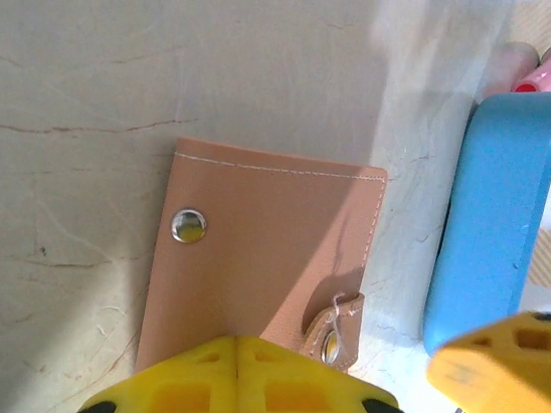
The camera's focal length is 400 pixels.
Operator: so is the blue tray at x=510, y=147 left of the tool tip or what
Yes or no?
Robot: No
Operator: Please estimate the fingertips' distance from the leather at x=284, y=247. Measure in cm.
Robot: ~2.8 centimeters
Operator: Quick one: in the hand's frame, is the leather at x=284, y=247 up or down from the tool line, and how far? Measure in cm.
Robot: 2.3 centimeters up
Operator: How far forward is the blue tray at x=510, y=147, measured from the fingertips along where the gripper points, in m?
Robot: ~0.153 meters
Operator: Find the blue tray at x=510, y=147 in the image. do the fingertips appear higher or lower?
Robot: Lower
